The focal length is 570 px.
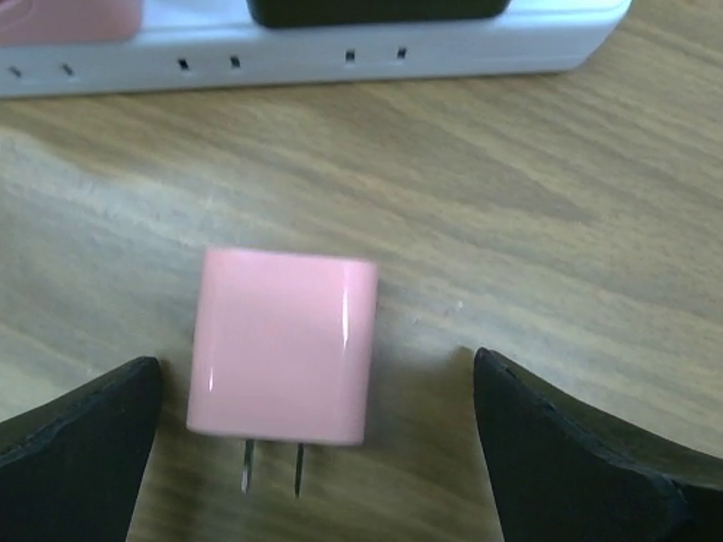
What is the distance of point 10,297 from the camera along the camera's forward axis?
0.485 feet

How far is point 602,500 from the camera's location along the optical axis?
7.8 cm

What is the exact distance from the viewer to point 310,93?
0.528ft

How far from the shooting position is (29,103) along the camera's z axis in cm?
15.4

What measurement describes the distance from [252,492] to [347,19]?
11.8 cm

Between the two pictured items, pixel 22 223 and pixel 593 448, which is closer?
pixel 593 448

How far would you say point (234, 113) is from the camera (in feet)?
0.520

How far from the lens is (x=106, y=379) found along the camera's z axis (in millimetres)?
122

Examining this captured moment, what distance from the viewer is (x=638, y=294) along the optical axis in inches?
6.38

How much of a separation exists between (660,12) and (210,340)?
0.519 feet

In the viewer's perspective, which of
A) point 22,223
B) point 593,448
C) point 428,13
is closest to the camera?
point 593,448

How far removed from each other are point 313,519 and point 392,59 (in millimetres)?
122

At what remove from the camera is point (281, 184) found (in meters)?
0.157

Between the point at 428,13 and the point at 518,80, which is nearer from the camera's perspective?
the point at 428,13

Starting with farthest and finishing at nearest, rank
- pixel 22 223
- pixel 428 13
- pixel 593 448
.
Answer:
1. pixel 22 223
2. pixel 428 13
3. pixel 593 448

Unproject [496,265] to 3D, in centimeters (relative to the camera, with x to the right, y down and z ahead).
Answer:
(3.7, -0.1, 16.0)

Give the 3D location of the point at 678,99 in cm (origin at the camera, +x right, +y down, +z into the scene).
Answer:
(9.1, -5.0, 17.0)

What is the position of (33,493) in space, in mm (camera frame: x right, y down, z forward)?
(-52, 35, 86)

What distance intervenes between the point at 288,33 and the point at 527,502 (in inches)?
4.48

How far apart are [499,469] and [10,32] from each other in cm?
14.1

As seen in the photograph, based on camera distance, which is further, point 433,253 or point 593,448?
point 433,253

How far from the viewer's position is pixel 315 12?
125 mm
